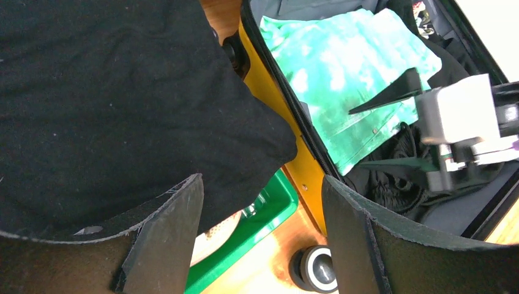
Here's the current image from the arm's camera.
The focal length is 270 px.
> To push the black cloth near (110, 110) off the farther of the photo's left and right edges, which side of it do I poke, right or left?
left
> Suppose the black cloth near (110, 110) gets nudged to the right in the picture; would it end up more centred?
yes
